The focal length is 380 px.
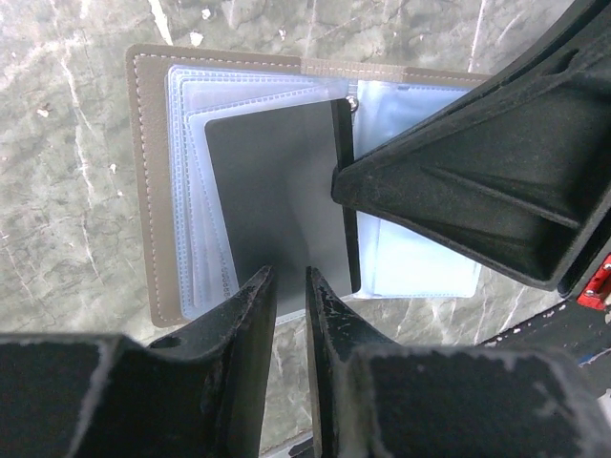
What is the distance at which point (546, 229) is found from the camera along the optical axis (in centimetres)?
11.8

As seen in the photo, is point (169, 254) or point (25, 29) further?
point (169, 254)

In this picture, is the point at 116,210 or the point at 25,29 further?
the point at 116,210

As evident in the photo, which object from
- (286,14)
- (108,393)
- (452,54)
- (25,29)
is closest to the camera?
(108,393)

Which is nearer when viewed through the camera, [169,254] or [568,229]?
[568,229]

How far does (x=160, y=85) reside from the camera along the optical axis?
126 millimetres

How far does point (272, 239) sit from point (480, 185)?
7.7 cm

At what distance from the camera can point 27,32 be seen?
110 millimetres

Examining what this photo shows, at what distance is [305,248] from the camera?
0.154 m

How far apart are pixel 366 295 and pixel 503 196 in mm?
82

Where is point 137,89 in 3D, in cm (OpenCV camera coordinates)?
(-5.6, -4.8, 12.4)

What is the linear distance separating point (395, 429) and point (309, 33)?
14.0 cm

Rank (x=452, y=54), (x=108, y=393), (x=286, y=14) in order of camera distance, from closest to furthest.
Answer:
(x=108, y=393) → (x=286, y=14) → (x=452, y=54)

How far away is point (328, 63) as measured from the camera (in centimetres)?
14.4

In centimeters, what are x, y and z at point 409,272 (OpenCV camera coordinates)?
(5.0, 1.9, 17.7)

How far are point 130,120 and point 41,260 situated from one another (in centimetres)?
5.8

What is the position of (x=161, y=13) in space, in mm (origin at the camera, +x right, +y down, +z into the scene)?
(-46, -71, 120)

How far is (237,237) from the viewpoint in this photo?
0.476ft

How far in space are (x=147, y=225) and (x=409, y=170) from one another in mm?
97

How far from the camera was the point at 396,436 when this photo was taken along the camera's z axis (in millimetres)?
30

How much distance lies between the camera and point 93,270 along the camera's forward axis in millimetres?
138

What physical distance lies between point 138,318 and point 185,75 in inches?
3.73

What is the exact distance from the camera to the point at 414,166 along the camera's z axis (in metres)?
0.126
